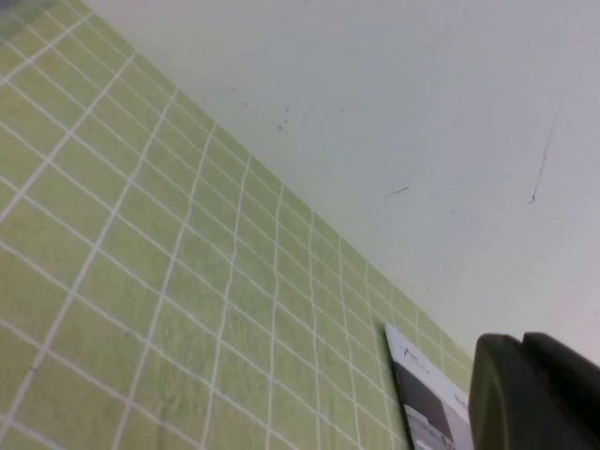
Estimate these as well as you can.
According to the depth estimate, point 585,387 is 4 inches from the camera.
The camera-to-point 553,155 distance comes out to 24 inches.
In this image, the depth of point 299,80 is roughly 22 inches.
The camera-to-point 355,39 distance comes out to 21 inches.
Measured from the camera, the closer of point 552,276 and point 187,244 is point 187,244.
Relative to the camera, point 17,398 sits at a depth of 10 inches.
